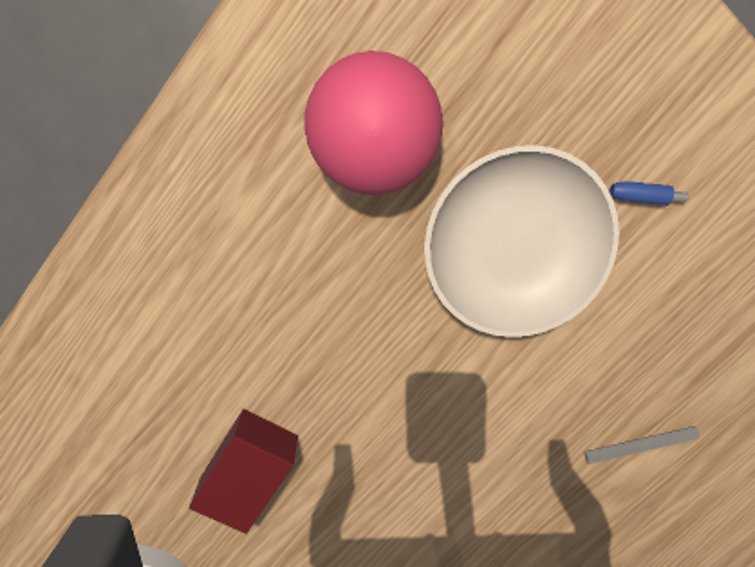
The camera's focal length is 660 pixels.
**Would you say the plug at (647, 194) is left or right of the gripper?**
That's right.

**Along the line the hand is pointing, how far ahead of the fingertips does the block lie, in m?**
The block: 0.229 meters.

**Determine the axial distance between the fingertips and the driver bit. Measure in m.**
The driver bit: 0.267 meters.

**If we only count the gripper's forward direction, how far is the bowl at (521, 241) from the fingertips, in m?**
About 0.281 meters, forward only.

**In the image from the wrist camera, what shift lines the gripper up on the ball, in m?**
The move is 0.020 meters left and 0.019 meters up.

